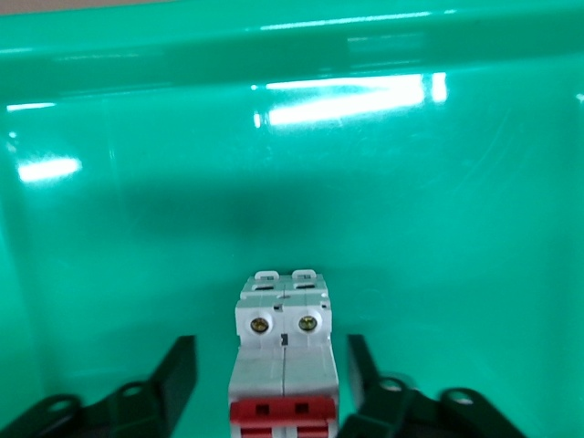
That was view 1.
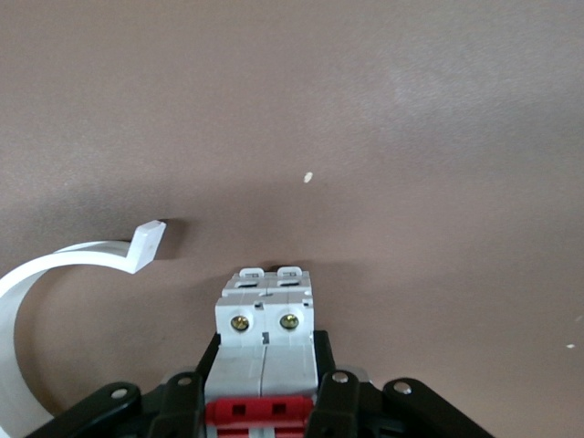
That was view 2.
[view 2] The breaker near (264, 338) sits 12.9 centimetres from the camera.
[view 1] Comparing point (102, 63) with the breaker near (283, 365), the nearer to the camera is the breaker near (283, 365).
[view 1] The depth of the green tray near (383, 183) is 16.1 centimetres.
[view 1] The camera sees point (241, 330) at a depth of 12.9 centimetres.
